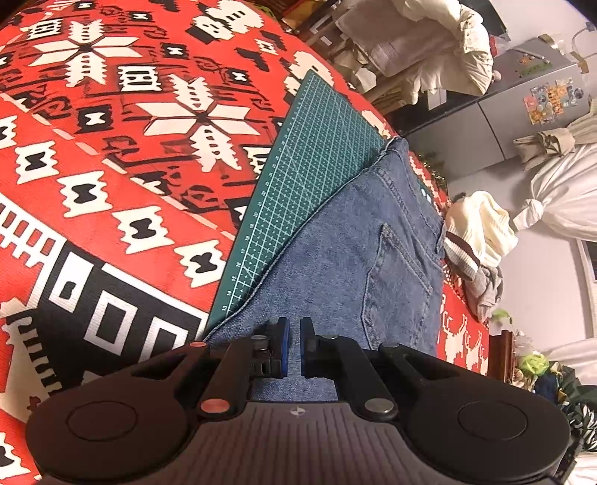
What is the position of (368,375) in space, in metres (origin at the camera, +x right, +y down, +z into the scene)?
(0.020, 0.033, 0.072)

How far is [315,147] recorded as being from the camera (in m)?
0.259

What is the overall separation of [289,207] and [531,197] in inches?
67.87

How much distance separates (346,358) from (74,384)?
137 millimetres

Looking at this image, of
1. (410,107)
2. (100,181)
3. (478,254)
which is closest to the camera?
(100,181)

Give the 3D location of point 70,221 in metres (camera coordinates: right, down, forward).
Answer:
(-0.126, -0.022, 0.115)

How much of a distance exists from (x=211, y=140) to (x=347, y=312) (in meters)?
0.172

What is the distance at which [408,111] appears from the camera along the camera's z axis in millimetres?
1561

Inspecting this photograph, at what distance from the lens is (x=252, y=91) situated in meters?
0.224

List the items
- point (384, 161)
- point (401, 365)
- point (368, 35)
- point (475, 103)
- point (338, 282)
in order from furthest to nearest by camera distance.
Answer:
point (475, 103) → point (368, 35) → point (384, 161) → point (338, 282) → point (401, 365)

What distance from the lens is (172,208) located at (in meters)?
0.159

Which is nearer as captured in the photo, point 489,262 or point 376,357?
point 376,357

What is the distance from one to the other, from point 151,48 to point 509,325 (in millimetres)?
1587

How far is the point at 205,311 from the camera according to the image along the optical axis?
159 mm

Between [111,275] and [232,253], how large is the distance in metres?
0.079

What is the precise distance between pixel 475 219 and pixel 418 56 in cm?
70.2

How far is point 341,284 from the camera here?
220 millimetres

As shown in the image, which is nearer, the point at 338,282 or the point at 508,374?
the point at 338,282

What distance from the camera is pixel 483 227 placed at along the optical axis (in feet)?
1.374

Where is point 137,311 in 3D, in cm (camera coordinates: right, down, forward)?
(-8.8, 2.8, 13.3)

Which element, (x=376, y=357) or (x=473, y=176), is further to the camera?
(x=473, y=176)

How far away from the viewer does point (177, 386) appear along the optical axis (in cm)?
6.4

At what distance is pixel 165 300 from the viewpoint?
14.5cm
